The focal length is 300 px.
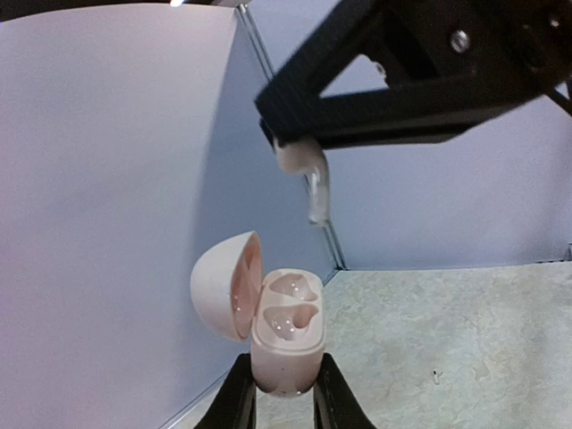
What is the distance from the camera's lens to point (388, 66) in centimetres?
10.6

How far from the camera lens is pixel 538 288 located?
474mm

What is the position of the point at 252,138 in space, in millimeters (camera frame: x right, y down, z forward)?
(-86, -199, 833)

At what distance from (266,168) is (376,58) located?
0.759 metres

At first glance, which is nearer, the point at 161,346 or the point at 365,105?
the point at 365,105

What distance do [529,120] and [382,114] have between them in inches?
27.45

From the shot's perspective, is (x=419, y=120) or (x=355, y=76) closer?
(x=419, y=120)

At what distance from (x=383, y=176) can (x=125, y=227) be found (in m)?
0.662

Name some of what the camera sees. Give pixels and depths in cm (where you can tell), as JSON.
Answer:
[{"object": "charging case", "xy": [284, 335], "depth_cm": 7.6}, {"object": "white earbud", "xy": [308, 179]}]

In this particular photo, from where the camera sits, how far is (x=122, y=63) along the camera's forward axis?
572 mm

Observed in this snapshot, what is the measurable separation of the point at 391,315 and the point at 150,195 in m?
0.601

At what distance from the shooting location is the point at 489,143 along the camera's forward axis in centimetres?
58.8

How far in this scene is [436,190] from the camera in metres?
0.724

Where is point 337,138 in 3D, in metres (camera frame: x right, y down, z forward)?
(0.018, -0.024, 0.099)

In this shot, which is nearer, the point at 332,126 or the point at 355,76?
the point at 332,126

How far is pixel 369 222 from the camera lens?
35.53 inches

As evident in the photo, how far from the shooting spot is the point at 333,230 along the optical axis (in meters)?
1.004

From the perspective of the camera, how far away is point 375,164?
81.3cm
